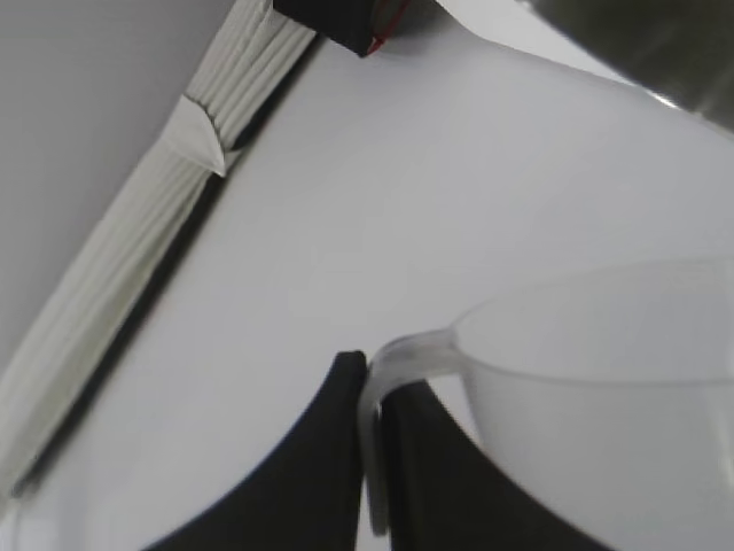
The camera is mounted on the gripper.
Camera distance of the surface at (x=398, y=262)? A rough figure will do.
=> 66 cm.
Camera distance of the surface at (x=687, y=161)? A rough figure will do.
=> 47 cm.
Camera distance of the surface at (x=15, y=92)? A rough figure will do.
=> 116 cm.
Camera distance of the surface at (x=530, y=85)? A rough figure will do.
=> 66 cm.
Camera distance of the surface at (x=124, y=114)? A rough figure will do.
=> 131 cm.
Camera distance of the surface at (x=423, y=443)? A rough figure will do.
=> 9 cm.
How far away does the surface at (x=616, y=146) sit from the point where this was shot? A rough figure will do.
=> 52 cm.
